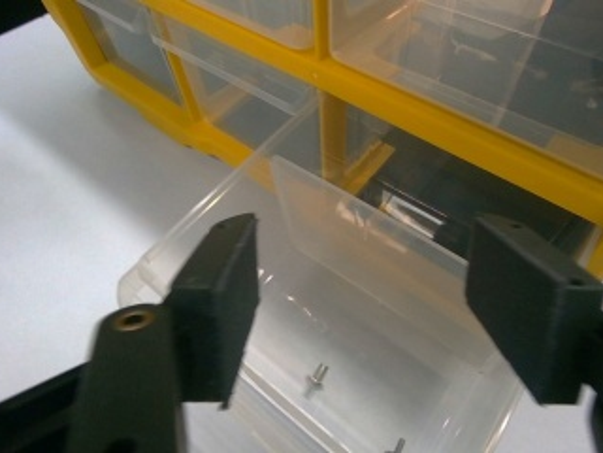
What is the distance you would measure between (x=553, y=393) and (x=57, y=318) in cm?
25.6

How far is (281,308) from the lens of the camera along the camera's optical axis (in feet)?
0.771

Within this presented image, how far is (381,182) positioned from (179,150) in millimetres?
158

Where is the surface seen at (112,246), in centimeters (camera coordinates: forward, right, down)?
(27.0, -12.1, 1.3)

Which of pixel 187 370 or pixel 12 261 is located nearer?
pixel 187 370

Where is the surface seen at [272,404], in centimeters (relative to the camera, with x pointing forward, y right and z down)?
(20.7, -1.4, 9.0)

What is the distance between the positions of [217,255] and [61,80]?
1.256 ft

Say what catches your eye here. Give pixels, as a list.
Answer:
- clear drawer (332, 319)

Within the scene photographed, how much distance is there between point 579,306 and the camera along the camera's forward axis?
66mm

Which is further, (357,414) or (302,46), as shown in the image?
(357,414)

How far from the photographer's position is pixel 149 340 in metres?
0.064

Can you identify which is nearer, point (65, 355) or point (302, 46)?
point (302, 46)

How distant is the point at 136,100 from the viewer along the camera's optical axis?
1.040ft

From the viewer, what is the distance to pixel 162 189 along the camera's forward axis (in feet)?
0.967

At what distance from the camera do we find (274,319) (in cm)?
23.2

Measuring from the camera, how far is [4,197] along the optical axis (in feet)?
0.991

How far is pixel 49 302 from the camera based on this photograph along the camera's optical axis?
0.250 m

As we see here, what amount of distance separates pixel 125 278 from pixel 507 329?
10.4 centimetres
